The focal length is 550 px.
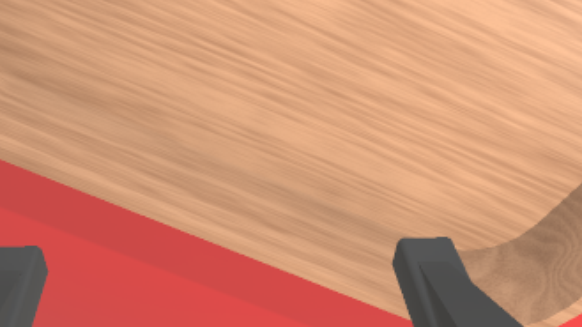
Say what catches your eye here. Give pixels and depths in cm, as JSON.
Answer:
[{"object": "tray", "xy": [351, 30], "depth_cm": 20.3}]

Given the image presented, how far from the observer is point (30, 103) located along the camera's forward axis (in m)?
0.214

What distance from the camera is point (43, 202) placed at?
0.889 feet

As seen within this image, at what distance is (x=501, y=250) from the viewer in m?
0.261

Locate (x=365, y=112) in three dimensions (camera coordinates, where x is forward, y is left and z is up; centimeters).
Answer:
(22.4, -2.8, 2.1)

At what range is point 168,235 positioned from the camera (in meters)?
0.279

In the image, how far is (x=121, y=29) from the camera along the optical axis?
206mm

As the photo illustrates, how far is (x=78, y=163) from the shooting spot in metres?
0.203

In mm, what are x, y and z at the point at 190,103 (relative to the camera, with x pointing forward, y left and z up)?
(225, 43, 25)

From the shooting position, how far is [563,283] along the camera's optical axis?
228 mm

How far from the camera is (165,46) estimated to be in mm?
210
